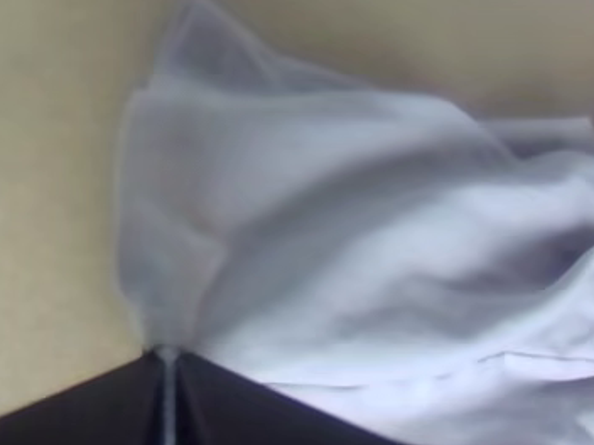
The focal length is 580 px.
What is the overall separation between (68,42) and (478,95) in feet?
0.771

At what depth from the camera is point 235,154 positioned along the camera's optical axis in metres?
0.164

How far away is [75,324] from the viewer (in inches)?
6.27

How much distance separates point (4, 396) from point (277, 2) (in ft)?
0.670

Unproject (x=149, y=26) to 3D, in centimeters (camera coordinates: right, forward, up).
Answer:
(-5.5, 21.1, 7.7)

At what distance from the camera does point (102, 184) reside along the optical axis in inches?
7.03

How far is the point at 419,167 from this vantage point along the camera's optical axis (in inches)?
7.51

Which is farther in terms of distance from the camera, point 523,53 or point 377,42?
point 523,53

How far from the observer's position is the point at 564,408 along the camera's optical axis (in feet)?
0.673

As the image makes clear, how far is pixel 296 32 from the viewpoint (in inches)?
10.07

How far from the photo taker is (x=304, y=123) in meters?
0.175

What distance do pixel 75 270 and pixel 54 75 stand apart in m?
0.070

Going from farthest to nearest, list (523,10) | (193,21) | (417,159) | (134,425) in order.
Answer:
(523,10) > (193,21) > (417,159) > (134,425)

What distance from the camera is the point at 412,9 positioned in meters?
0.323

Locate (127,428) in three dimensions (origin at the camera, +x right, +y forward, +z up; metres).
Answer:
(-0.019, 0.062, -0.024)

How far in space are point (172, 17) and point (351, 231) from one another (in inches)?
4.59

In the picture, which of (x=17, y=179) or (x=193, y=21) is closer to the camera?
(x=17, y=179)

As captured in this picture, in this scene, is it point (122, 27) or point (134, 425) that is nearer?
point (134, 425)

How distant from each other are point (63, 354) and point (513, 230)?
0.161 meters

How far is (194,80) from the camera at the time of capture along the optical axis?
20.8 cm

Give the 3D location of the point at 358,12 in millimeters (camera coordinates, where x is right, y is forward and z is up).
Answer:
(35, 290, 108)

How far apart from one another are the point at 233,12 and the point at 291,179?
4.33 inches

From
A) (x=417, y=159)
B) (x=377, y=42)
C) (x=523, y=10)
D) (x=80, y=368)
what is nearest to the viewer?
(x=80, y=368)
